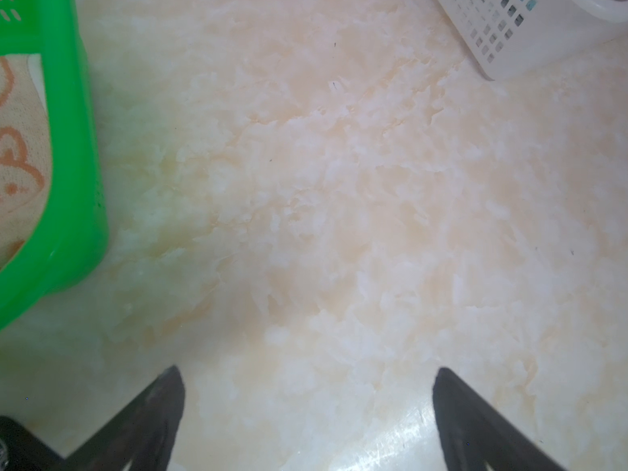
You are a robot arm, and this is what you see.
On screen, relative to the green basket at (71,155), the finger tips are lower.
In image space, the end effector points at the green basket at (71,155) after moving up.
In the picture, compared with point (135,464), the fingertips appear higher.
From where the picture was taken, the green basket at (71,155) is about 4.5 in away.
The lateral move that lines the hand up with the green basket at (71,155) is 3.8 in left.
